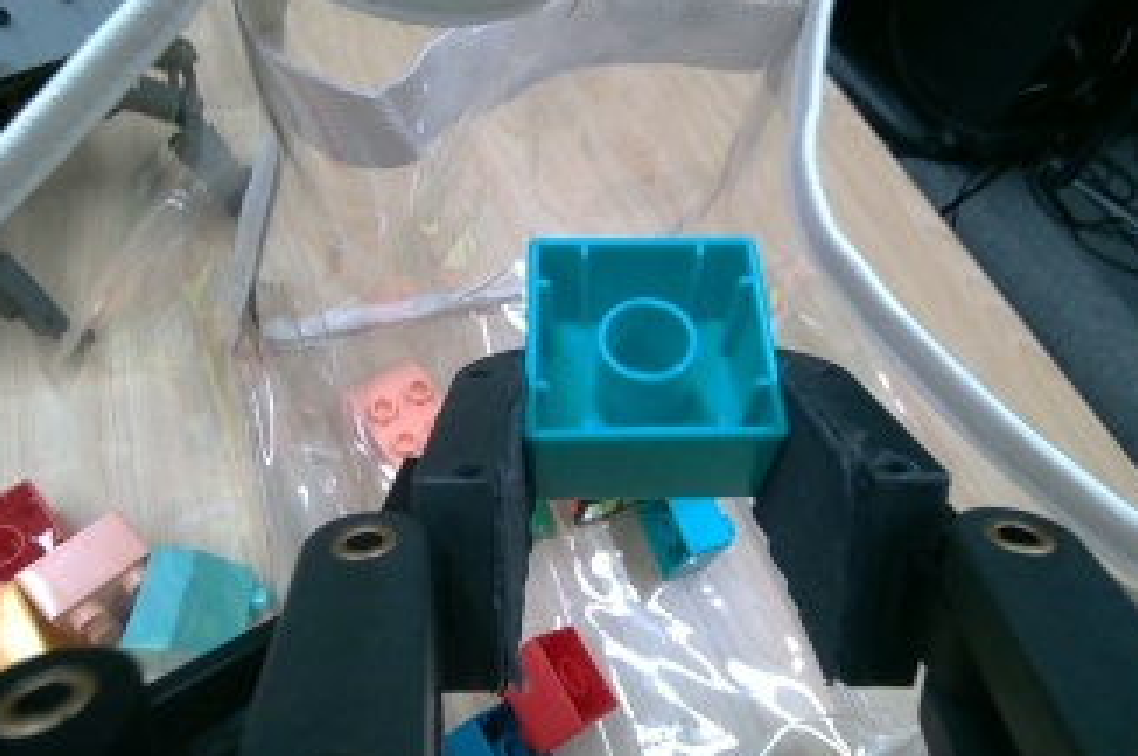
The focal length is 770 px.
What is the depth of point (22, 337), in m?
0.295
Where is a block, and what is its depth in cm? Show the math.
Pixel: (653, 407)
Edge pixels: (656, 239), (656, 498)
Span in the image = 498 - 239 = 259 px
True span ~ 3.4 cm
Distance from the camera = focal length * true span / span in the image = 770 * 3.4 / 259 = 10.1 cm
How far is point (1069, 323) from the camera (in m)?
1.442
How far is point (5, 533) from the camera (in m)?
0.238
